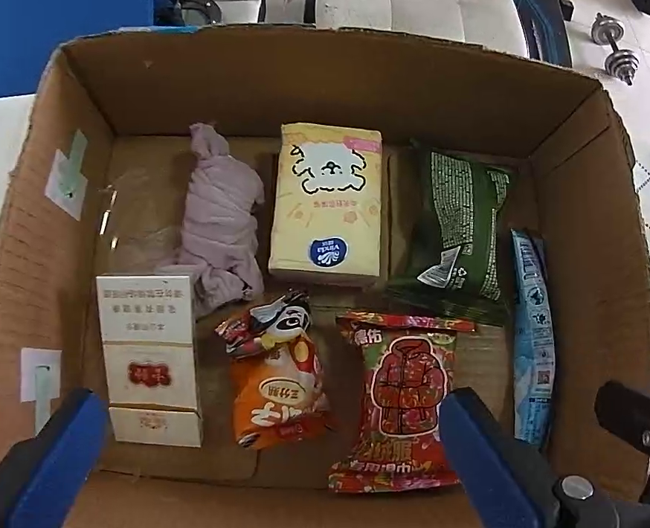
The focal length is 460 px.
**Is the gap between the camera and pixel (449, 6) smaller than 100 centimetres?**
Yes.

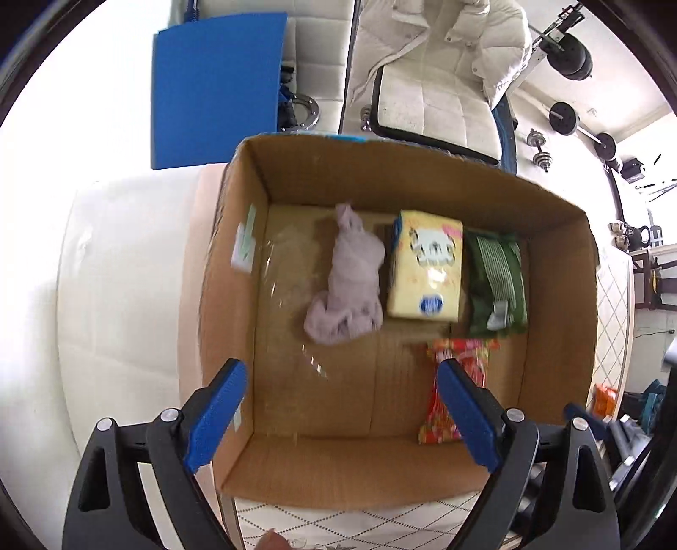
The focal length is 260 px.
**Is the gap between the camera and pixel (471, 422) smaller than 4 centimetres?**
No.

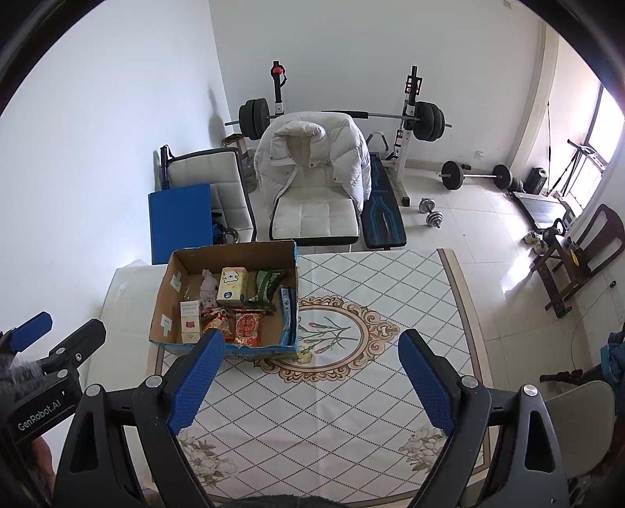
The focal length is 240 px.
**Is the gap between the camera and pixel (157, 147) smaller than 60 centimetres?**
No.

